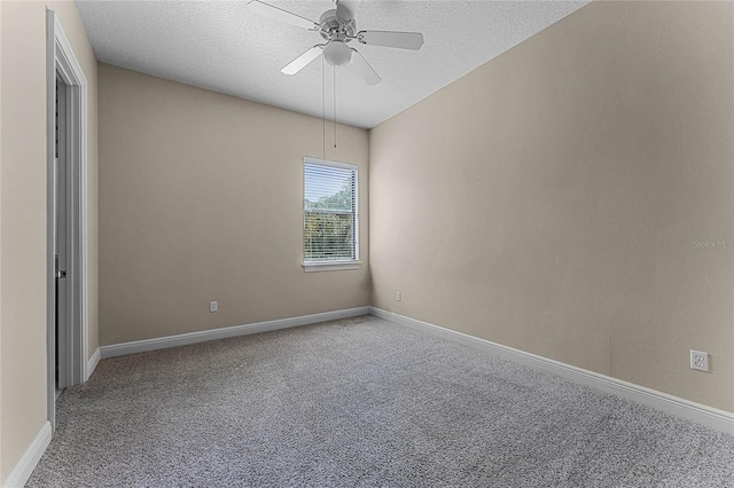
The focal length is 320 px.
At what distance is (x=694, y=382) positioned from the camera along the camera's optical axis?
6.31 ft

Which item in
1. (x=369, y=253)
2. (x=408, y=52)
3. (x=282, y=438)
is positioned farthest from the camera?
(x=369, y=253)

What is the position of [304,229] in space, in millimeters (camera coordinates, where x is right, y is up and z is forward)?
(-841, 193, 4332)

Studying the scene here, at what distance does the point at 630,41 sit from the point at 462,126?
1465 millimetres

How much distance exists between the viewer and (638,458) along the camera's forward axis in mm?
1595

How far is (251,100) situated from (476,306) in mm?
3509

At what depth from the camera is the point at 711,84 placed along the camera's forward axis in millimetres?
1870

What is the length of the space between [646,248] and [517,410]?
4.46 feet

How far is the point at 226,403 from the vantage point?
2.17 m

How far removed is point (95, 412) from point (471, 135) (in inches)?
149

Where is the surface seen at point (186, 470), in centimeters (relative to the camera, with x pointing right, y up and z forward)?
(-85, -107, 152)

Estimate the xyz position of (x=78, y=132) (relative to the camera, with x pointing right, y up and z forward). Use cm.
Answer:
(-218, 84, 243)

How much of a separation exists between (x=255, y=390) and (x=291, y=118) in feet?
10.7

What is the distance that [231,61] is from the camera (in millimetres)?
3039

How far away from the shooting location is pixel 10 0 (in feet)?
4.66

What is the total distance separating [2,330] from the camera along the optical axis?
1.31 meters

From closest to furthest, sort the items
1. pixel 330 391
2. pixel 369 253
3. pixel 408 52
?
pixel 330 391
pixel 408 52
pixel 369 253

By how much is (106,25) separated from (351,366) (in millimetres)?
3429

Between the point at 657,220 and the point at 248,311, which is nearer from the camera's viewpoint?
the point at 657,220

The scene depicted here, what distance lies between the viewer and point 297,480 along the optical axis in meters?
1.46

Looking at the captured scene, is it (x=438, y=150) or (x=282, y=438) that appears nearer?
(x=282, y=438)

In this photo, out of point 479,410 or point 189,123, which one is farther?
point 189,123

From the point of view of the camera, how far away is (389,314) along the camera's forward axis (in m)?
4.49
